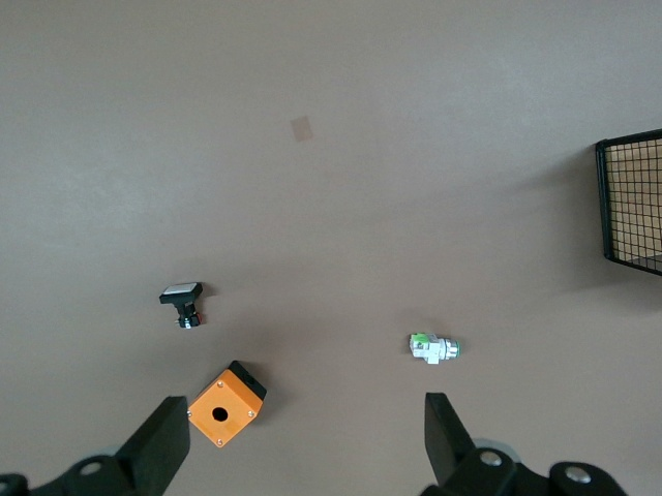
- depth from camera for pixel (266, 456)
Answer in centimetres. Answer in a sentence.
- In camera coordinates, pixel (266, 456) has a depth of 61.8 cm.
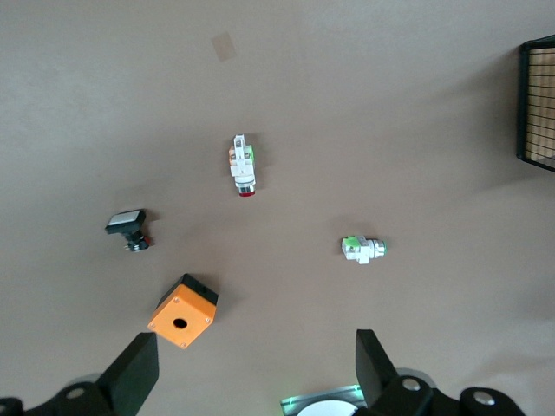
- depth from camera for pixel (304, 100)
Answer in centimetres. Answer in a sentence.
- In camera coordinates, pixel (304, 100) has a depth of 45.1 cm.
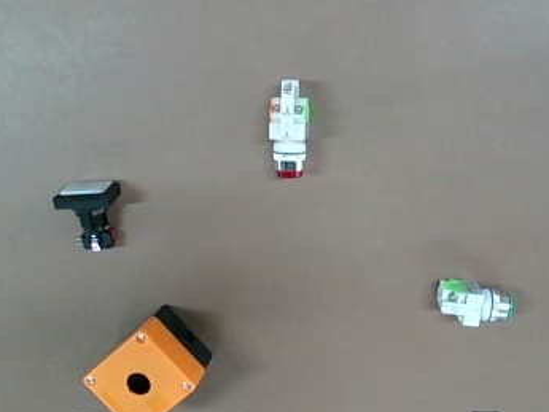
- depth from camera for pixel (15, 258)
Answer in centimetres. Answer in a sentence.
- In camera coordinates, pixel (15, 258) has a depth of 61.8 cm.
